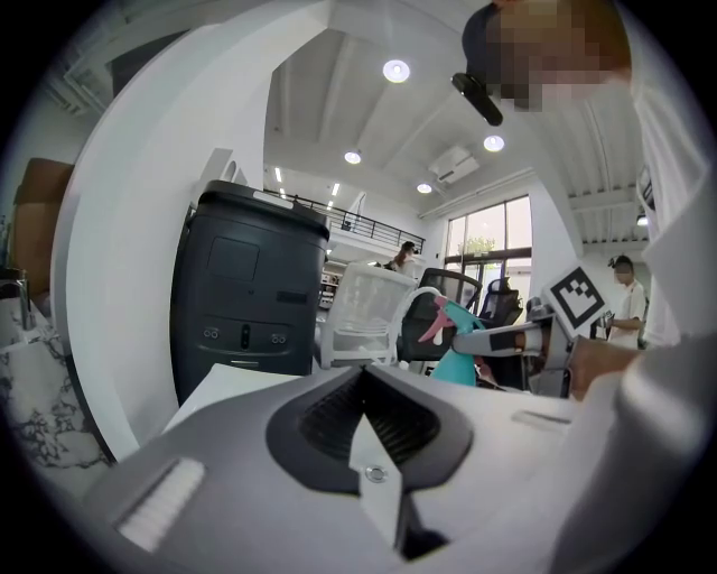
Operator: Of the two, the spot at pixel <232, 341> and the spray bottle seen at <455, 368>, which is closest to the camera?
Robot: spray bottle seen at <455, 368>
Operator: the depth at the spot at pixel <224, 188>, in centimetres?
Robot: 37.8
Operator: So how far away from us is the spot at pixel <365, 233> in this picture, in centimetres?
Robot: 654.2
